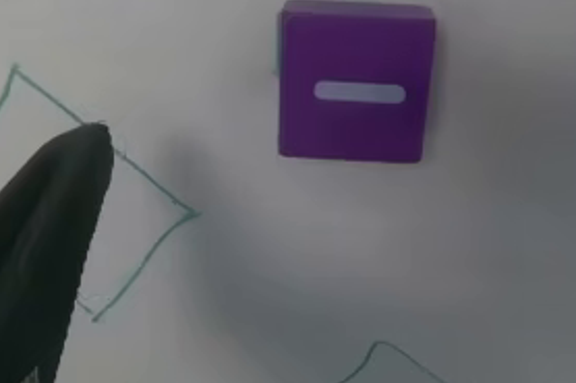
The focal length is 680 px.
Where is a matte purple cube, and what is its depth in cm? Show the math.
Pixel: (357, 108)
Edges: (281, 76), (430, 84)
Apparent size = √((430 - 281)² + (84 - 76)²) = 149 px
Real size ≈ 2.9 cm
Depth = focal length × real size / apparent size = 680 × 2.9 / 149 = 13.2 cm
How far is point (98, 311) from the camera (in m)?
0.18
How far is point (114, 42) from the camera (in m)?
0.15
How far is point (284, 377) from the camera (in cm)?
18.3
